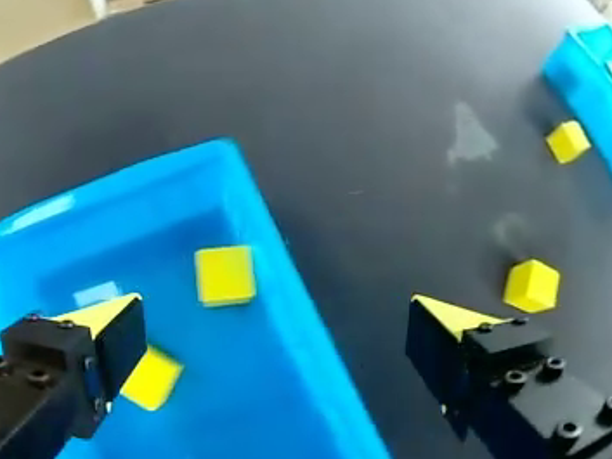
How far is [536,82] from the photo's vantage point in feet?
1.14

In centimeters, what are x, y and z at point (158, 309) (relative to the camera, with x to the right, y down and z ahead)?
(-9.2, 5.3, 21.6)

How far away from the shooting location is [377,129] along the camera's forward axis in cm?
28.5

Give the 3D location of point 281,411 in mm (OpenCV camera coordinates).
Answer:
(-13, 116, 211)

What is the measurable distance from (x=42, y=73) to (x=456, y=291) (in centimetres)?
40.4

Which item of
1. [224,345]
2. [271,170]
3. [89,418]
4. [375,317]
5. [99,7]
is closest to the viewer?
[89,418]

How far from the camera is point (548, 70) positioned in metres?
0.34

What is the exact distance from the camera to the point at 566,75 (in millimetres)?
323

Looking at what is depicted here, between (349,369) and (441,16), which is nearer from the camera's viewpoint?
(349,369)

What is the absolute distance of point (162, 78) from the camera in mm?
270

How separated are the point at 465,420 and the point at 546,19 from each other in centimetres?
59.7

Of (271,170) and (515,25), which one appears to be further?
(515,25)

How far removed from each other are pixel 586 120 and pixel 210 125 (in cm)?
41.8

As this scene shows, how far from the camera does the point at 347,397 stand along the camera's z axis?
15.9cm

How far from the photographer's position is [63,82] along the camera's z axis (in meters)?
0.25

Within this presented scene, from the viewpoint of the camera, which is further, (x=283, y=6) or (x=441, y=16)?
(x=441, y=16)

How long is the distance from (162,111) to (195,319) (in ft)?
0.53

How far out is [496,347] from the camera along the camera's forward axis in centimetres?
7.1

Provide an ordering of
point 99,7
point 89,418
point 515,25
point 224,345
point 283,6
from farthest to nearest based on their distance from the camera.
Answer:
point 99,7, point 515,25, point 283,6, point 224,345, point 89,418

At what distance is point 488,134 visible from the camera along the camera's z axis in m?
0.30

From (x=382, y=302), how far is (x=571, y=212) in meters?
0.23

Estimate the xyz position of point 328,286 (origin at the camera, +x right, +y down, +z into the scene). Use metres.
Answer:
(0.015, 0.038, 0.241)

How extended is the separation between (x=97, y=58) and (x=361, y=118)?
24.5 cm
